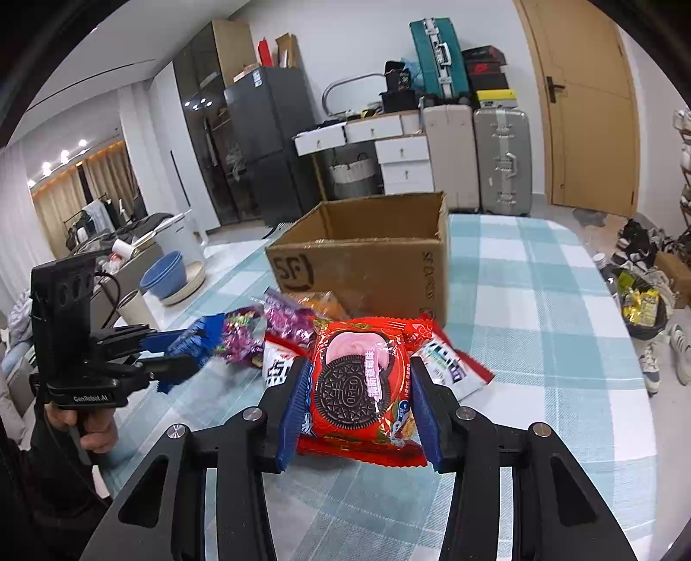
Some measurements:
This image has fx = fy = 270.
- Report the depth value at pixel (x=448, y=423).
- 7.4 cm
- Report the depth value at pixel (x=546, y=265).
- 36.3 cm
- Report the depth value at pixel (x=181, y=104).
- 234.9 cm
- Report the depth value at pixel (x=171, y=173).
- 309.3 cm
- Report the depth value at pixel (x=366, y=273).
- 28.6 cm
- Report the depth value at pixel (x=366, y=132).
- 188.4 cm
